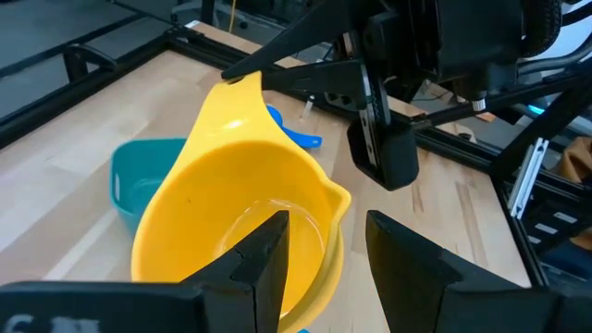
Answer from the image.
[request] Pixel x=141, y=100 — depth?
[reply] 47.0 cm
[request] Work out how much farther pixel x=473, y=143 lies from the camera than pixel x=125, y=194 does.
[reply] 31.7 cm
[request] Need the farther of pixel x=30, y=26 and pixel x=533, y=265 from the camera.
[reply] pixel x=30, y=26
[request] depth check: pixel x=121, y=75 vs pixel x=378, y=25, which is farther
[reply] pixel x=121, y=75
